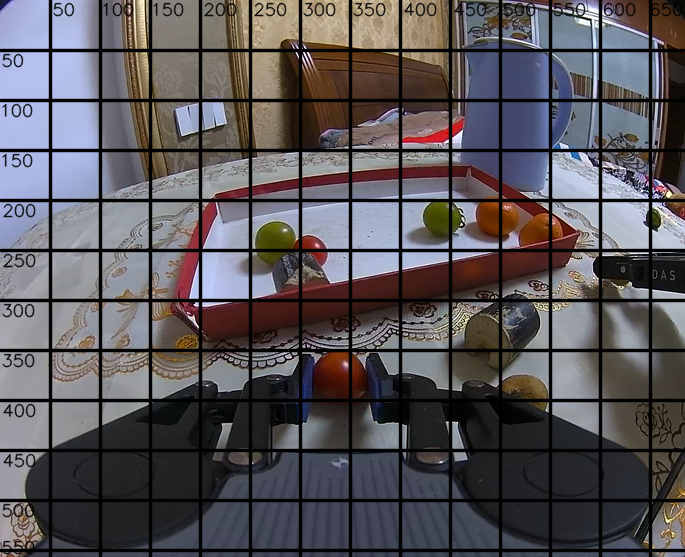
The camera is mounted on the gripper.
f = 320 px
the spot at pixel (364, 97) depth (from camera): 1356 mm
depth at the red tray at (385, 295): 202 mm
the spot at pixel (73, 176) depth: 624 mm
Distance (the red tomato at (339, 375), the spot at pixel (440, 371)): 68 mm
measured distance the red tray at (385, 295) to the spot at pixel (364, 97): 1471 mm
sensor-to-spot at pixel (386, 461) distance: 59 mm
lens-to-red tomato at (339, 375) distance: 135 mm
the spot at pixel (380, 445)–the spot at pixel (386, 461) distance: 86 mm
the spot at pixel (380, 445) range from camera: 135 mm
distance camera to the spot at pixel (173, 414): 79 mm
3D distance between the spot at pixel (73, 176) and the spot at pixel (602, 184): 1310 mm
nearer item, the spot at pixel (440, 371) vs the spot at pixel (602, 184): the spot at pixel (440, 371)
